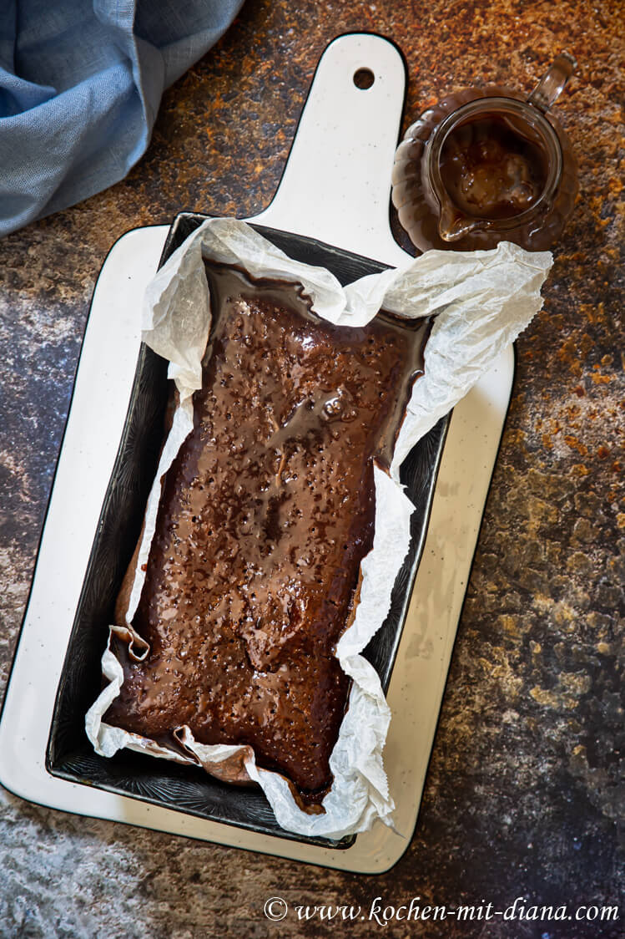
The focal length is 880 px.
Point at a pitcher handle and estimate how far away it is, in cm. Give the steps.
Pixel: (552, 82)
Edges: (536, 106), (571, 55)
Size in the image = √((571 - 536)² + (106 - 55)²) = 62 px
Real size ≈ 2.7 cm
Distance = focal length × real size / size in the image = 880 × 2.7 / 62 = 38.3 cm
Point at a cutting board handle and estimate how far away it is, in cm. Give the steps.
Pixel: (346, 151)
Edges: (330, 243), (365, 32)
Size in the image = √((365 - 330)² + (243 - 32)²) = 214 px
Real size ≈ 10.1 cm
Distance = focal length × real size / size in the image = 880 × 10.1 / 214 = 41.5 cm
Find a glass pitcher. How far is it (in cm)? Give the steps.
Pixel: (488, 169)
Edges: (401, 224), (574, 66)
Size in the image = √((574 - 401)² + (224 - 66)²) = 234 px
Real size ≈ 10.6 cm
Distance = focal length × real size / size in the image = 880 × 10.6 / 234 = 39.9 cm
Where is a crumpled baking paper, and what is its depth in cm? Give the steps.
Pixel: (451, 369)
Edges: (278, 819), (371, 275)
Size in the image = √((371 - 278)² + (819 - 275)²) = 552 px
Real size ≈ 24.0 cm
Distance = focal length × real size / size in the image = 880 × 24.0 / 552 = 38.3 cm
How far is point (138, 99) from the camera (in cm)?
43.0
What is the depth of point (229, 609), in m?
0.39
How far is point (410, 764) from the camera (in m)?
0.42
